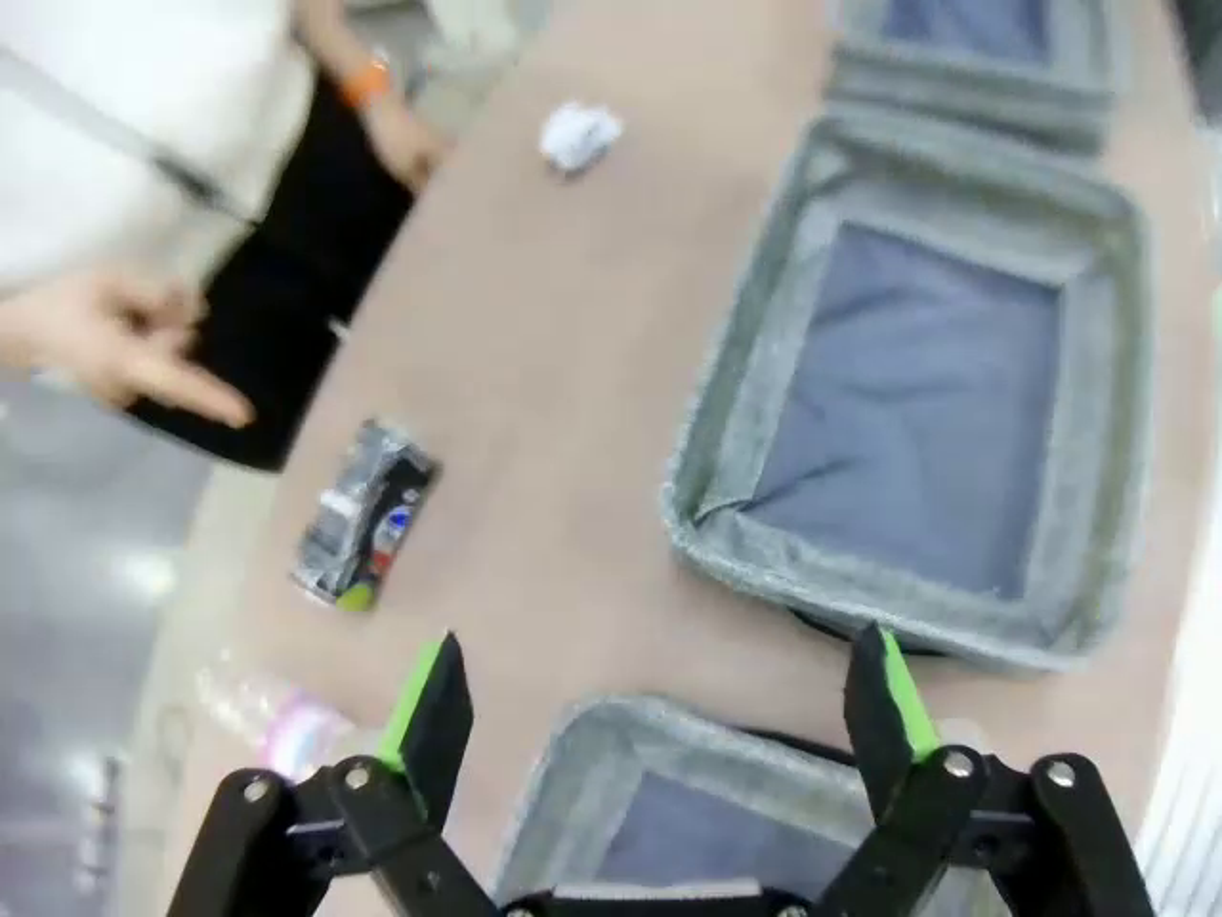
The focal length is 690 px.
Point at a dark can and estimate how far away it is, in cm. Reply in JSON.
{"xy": [365, 516], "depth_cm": 38.5}
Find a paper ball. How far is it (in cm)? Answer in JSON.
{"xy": [577, 136], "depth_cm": 46.3}
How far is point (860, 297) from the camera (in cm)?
39.6
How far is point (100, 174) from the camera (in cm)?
34.1
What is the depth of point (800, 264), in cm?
40.6
